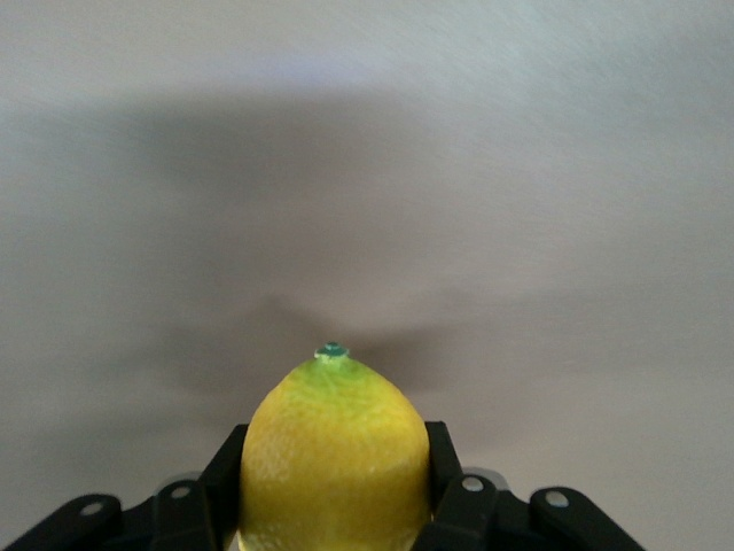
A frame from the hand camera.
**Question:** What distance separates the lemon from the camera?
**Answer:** ~11.4 centimetres.

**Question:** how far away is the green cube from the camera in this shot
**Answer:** Not in this picture.

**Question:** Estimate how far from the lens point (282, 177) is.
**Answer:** ~17.7 centimetres.

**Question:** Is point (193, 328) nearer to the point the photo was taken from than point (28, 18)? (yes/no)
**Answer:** No.

